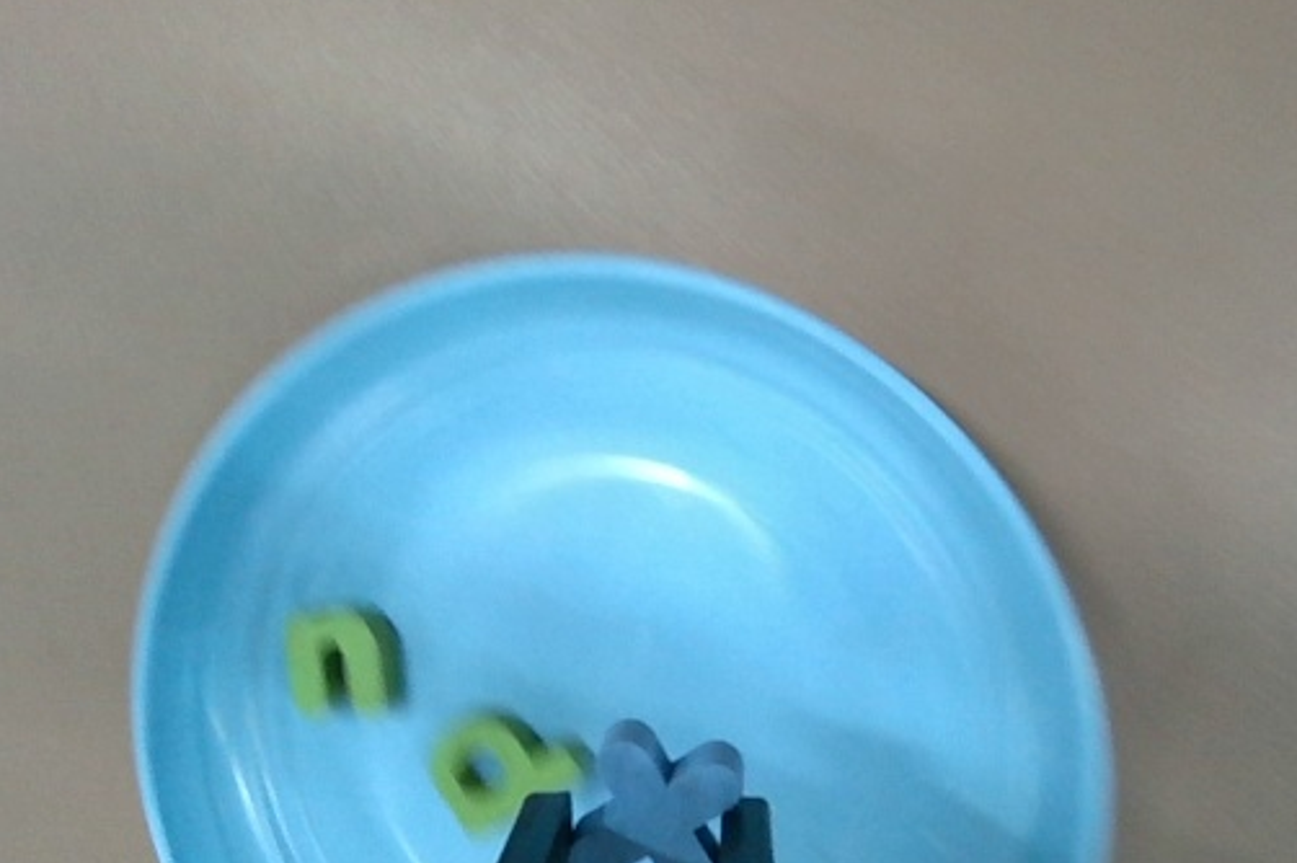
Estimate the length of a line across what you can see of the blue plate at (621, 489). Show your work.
True span ~ 18.6 cm
Edge pixels: (145, 598), (1075, 622)
Span in pixels = sqrt((1075 - 145)**2 + (622 - 598)**2) = 930 px
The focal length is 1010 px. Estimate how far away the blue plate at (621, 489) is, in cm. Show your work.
Distance = focal length * true span / span in pixels = 1010 * 18.6 / 930 = 20.2 cm
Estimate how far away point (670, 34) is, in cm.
20.5
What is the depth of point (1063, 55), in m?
0.192
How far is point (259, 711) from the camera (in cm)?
22.7
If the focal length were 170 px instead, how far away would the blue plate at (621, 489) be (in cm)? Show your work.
Distance = focal length * true span / span in pixels = 170 * 18.6 / 930 = 3.4 cm
